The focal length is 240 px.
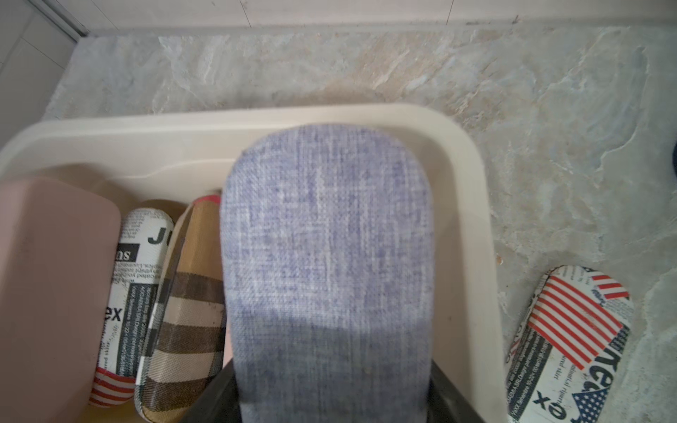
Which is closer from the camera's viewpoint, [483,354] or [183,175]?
[483,354]

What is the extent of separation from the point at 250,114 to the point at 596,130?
38.4 cm

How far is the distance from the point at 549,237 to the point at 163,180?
38.5 centimetres

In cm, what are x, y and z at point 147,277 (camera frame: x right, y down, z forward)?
(-14.3, 3.9, 18.9)

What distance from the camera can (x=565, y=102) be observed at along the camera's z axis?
0.290 m

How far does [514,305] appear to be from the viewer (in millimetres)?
246

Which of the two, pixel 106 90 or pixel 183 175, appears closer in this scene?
pixel 183 175

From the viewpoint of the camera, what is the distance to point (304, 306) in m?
0.061

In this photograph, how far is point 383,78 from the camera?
13.60 inches

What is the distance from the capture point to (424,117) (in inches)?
4.92

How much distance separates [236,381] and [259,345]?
1.9cm

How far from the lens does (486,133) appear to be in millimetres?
298

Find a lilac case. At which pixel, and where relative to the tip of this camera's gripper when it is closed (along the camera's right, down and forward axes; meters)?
(326, 238), offset (-0.001, -0.047, -0.036)

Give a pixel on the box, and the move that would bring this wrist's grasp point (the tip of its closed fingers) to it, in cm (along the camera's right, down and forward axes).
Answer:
(476, 205), offset (6.9, -5.9, 1.6)

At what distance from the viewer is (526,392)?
0.202m

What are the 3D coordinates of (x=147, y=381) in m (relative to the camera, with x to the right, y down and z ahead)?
(-0.110, 0.090, 0.146)

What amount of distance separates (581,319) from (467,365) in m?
0.195

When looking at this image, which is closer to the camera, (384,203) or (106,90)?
(384,203)

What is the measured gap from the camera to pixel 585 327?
0.202 m
